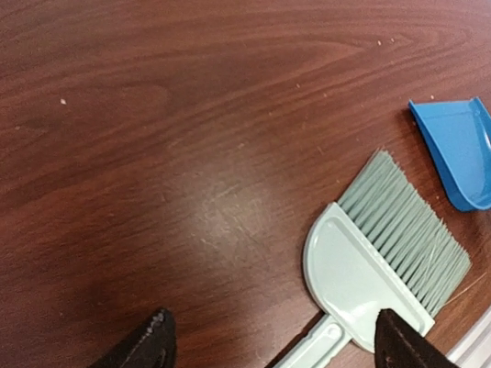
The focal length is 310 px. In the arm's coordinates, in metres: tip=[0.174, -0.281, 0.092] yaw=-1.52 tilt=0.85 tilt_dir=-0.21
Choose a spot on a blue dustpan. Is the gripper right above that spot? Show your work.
Blue dustpan: at (473, 158)
Where the gripper would land: (235, 310)
Offset right in the image ~ 0.227 m
Offset up in the image ~ 0.125 m
Image right, in the arm's axes = (cos(yaw), sin(yaw)) = (cos(-1.52), sin(-1.52)) = (0.051, -0.999)
Image up, in the arm's axes = (-sin(yaw), cos(yaw)) = (0.999, 0.051)
Move = offset right * image right + offset up * image up = 0.227 * (0.051, -0.999) + 0.125 * (0.999, 0.051) = (0.136, -0.220) m
New position = tip + move = (0.174, -0.281) + (0.136, -0.220) = (0.310, -0.501) m
Length of the move = sqrt(0.136**2 + (-0.220)**2) = 0.259 m
Lined up (within 0.02 m)? 0.259 >= 0.02, so no
